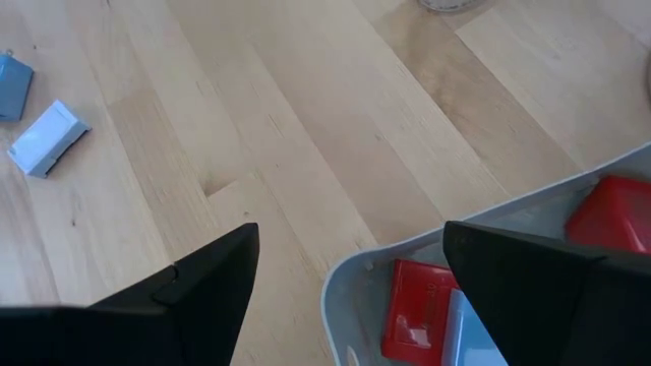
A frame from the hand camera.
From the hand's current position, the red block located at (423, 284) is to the right.
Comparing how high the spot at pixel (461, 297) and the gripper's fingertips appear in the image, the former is lower.
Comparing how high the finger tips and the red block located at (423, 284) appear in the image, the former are higher.
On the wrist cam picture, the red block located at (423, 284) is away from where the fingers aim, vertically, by 2.5 inches down.
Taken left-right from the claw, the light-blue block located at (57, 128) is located 9.5 inches left.
